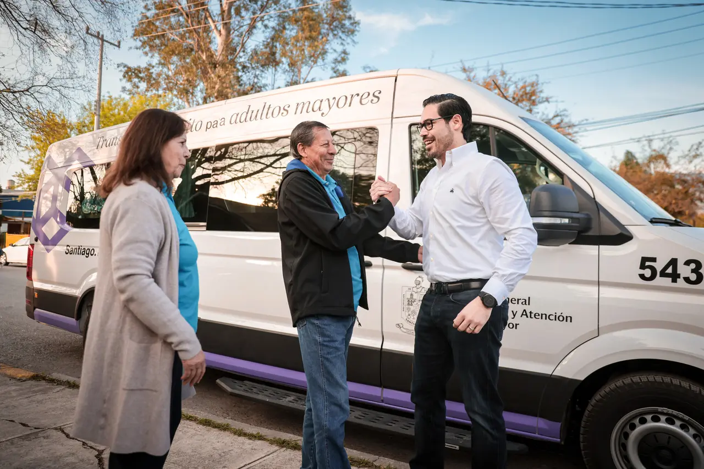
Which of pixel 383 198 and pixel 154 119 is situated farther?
pixel 383 198

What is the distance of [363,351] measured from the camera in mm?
3562

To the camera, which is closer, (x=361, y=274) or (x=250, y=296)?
(x=361, y=274)

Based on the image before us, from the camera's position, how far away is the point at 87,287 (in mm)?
5156

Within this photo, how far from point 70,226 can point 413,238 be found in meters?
4.27

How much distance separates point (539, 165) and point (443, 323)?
1.31 m

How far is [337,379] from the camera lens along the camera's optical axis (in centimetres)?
237

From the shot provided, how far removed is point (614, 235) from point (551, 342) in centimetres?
67

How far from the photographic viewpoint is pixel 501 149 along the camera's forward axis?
3240 millimetres

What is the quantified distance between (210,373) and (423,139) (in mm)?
3859

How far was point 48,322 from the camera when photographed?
5.80m

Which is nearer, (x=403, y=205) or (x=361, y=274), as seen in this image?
(x=361, y=274)

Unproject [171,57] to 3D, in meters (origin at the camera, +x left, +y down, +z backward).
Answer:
(7.49, -7.36, -22.17)

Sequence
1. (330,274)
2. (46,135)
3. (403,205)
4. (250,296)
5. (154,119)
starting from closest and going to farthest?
(154,119) < (330,274) < (403,205) < (250,296) < (46,135)

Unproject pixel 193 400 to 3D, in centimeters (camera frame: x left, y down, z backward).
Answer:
(139, 146, -469)

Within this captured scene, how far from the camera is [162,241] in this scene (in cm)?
178

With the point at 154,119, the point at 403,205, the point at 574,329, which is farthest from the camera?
the point at 403,205

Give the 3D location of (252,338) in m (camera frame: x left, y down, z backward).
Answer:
(0.76, 0.80, -4.09)

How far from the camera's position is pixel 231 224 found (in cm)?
426

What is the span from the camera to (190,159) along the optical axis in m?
4.76

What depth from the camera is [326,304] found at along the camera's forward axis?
91.0 inches

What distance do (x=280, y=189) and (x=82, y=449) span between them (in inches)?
83.7

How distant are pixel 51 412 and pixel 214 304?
136 centimetres
